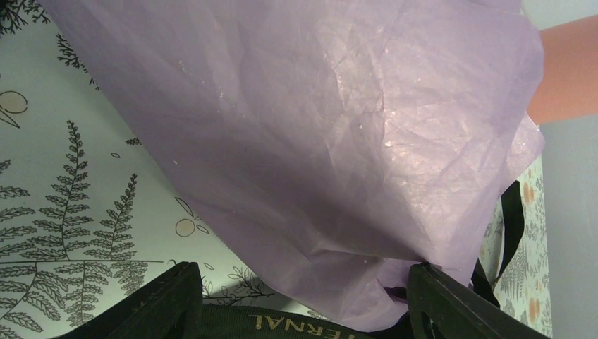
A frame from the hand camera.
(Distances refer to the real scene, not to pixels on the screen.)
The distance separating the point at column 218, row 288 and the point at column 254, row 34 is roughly 11.2 centimetres.
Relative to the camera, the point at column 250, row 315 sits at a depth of 14.3 centimetres.
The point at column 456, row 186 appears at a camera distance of 9.5 centimetres.
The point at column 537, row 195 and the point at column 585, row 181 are 14.5 centimetres apart.
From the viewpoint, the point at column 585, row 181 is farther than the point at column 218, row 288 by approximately 50.2 centimetres.
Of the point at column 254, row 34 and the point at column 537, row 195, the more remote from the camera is the point at column 537, row 195.
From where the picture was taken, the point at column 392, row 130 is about 8.6 centimetres away.
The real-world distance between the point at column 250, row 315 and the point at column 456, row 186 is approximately 10.8 centimetres.
